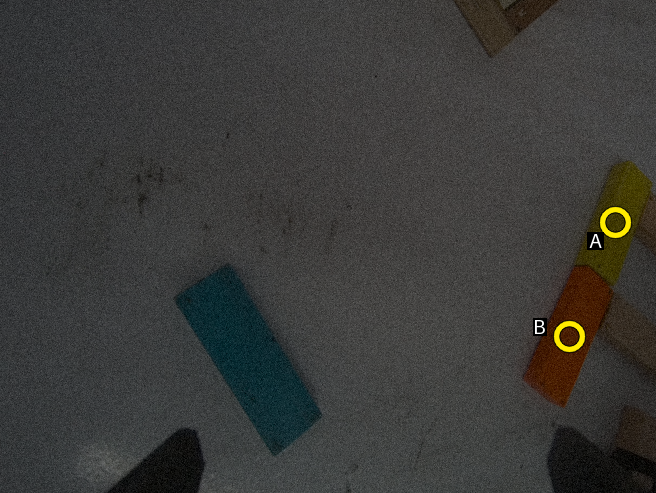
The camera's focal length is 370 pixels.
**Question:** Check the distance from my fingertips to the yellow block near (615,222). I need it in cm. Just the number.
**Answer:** 25.9

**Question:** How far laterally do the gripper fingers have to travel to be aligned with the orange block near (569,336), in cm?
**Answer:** right 13.2

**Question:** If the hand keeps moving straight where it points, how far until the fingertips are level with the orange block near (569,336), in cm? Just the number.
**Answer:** 13.5

